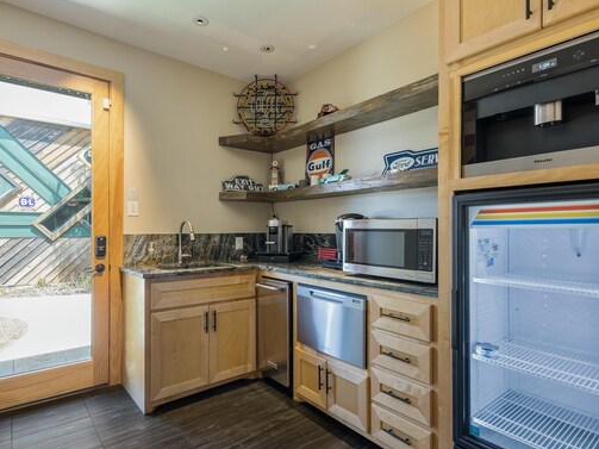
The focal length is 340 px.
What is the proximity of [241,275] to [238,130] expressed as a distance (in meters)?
1.57

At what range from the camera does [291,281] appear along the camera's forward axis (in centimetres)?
250

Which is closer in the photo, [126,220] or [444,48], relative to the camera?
[444,48]

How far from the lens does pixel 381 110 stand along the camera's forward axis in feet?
7.93

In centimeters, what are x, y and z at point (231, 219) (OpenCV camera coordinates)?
(-69, -4, 339)

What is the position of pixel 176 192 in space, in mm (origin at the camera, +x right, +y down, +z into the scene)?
(-1111, -286, 3046)

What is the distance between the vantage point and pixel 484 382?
5.07 ft

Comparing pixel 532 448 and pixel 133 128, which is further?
pixel 133 128

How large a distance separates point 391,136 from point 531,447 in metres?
1.99

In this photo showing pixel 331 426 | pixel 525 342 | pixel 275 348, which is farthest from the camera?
pixel 275 348

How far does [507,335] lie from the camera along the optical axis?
162 centimetres

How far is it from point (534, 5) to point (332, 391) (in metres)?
2.14

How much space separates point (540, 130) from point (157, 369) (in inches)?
99.1

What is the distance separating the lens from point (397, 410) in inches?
70.9

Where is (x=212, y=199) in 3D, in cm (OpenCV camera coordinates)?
(-85, -24, 328)

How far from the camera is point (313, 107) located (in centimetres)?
326

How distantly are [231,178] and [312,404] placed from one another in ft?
7.07

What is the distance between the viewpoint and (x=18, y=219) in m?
2.33

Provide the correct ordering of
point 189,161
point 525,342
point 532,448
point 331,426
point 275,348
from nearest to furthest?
point 532,448 → point 525,342 → point 331,426 → point 275,348 → point 189,161

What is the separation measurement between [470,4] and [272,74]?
7.27 feet

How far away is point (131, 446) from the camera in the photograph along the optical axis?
193 centimetres

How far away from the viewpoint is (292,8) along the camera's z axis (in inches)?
93.9

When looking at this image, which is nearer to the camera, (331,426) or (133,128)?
(331,426)
